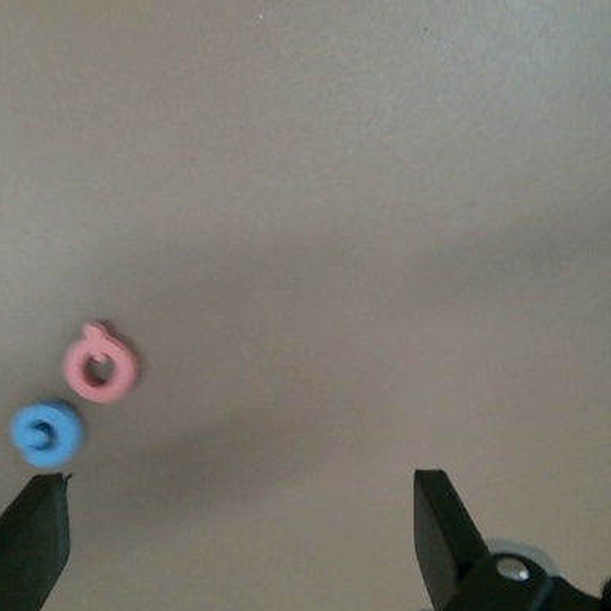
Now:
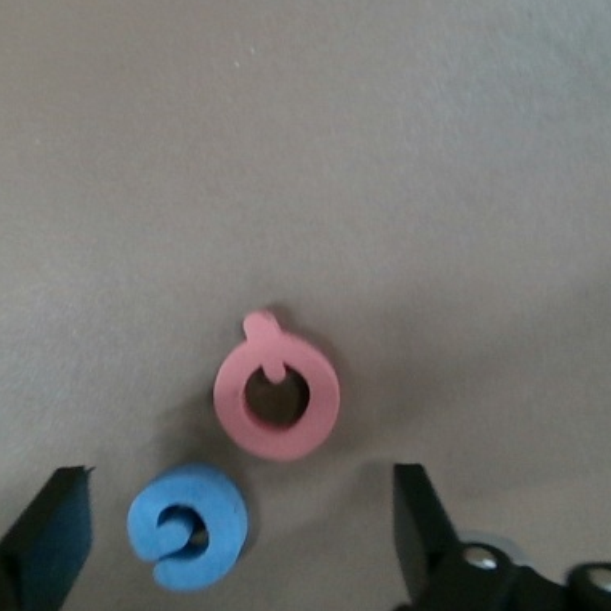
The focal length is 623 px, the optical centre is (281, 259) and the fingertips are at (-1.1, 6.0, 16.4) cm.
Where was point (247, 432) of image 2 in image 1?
[81, 386]
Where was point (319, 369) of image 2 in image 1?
[126, 357]
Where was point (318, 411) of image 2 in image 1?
[121, 379]
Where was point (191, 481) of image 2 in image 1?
[48, 410]
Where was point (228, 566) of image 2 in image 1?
[70, 456]
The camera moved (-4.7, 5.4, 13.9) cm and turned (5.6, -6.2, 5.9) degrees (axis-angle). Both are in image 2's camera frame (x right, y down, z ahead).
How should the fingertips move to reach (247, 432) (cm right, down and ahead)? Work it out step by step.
In image 1: (81, 386)
Lens distortion: small
With the camera's turn undone = (81, 386) rotated by (-5.6, 6.2, -5.9) degrees = (166, 463)
Shift in x = 166 - 247 = -81 px
Pixels from centre = 166 - 281 = -115 px
Depth = (focal length * move right - pixels from centre * move ahead) / shift = (623 * (-4.7) - (-115) * 13.9) / (-81) = (-2928.1 - (-1598.5)) / (-81) = -1329.6 / (-81) = 16.4 cm
Right of the camera = (x - centre x) * depth / focal length = (247 - 281) * 16.4 / 623 = -0.9 cm
Down from the camera = (y - centre y) * depth / focal length = (432 - 259) * 16.4 / 623 = 4.6 cm
From the fingertips = (right, down, depth) - fingertips = (-0.9, 4.6, 16.4) - (-1.1, 6.0, 16.4) = (0.2, -1.4, 0.0) cm
Between the fingers? maybe
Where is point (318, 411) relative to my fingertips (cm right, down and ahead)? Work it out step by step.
In image 1: (121, 379)
Lens distortion: small
With the camera's turn undone = (121, 379) rotated by (-5.6, 6.2, -5.9) degrees = (204, 453)
Shift in x = 204 - 318 = -114 px
Pixels from centre = 204 - 281 = -77 px
Depth = (focal length * move right - pixels from centre * move ahead) / shift = (623 * (-4.7) - (-77) * 13.9) / (-114) = (-2928.1 - (-1070.3)) / (-114) = -1857.8 / (-114) = 16.3 cm
Right of the camera = (x - centre x) * depth / focal length = (318 - 281) * 16.3 / 623 = 1.0 cm
Down from the camera = (y - centre y) * depth / focal length = (411 - 259) * 16.3 / 623 = 4.0 cm
From the fingertips = (right, down, depth) - fingertips = (1.0, 4.0, 16.3) - (-1.1, 6.0, 16.4) = (2.1, -2.0, -0.1) cm
Between the fingers? no
